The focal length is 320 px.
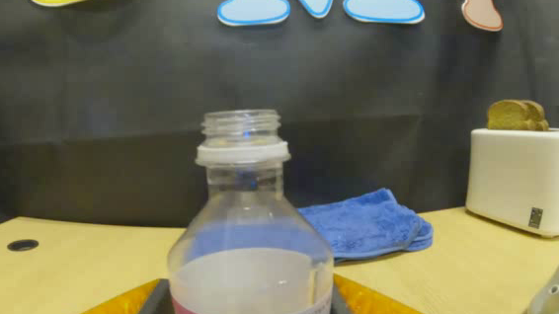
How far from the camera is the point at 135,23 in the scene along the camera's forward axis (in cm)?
46.1

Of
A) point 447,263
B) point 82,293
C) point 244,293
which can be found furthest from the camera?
point 447,263

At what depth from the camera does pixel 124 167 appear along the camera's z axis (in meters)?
0.51

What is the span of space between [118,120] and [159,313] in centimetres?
46.4

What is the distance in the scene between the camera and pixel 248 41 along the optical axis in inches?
18.95

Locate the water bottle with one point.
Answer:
[244, 215]

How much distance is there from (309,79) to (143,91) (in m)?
0.28

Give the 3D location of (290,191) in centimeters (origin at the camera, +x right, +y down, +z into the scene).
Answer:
(2.0, 6.6, 53.4)

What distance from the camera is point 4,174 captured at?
0.49 meters

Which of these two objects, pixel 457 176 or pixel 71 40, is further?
pixel 457 176

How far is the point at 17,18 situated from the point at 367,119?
0.74m

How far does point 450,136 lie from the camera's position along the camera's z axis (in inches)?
21.08

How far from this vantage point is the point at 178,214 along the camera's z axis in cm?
54.1

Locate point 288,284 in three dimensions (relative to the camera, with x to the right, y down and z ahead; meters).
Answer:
(0.004, 0.050, 0.101)

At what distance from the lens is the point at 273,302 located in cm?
9.8

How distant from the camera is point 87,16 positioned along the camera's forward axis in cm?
45.0

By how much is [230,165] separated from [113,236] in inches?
19.51

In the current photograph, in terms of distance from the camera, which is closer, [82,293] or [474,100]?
[82,293]
